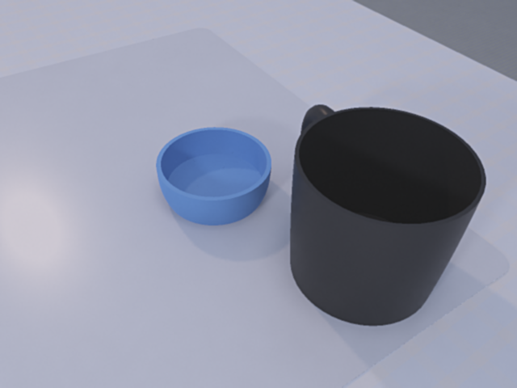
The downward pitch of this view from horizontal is 43 degrees.
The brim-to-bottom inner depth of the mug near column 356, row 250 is 3 in.
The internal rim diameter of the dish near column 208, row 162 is 2 in.
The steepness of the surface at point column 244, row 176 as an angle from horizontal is 0 degrees.
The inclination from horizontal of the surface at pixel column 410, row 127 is 90 degrees.
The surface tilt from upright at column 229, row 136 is 1 degree.
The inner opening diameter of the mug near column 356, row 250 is 3 in.
